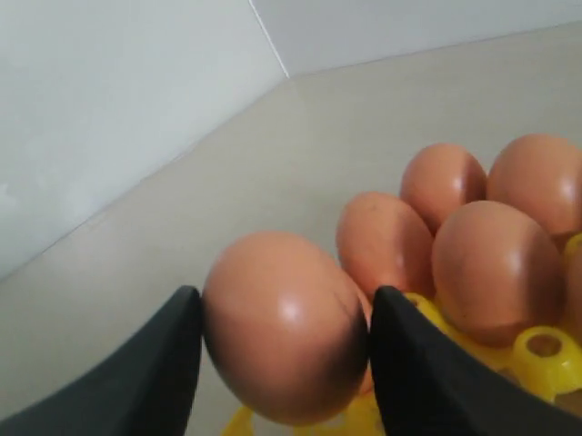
The estimated depth of pixel [526, 308] from the camera is 5.7 inches.
The range from the camera to the held egg located at [283, 364] is 3.7 inches.
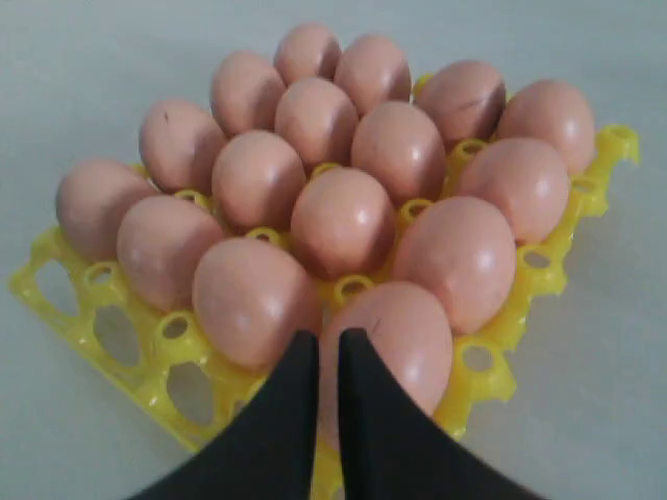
The estimated depth of pixel [618, 192] from the camera is 10.2 inches.
The range from the camera to pixel [42, 403] is 8.6 inches.
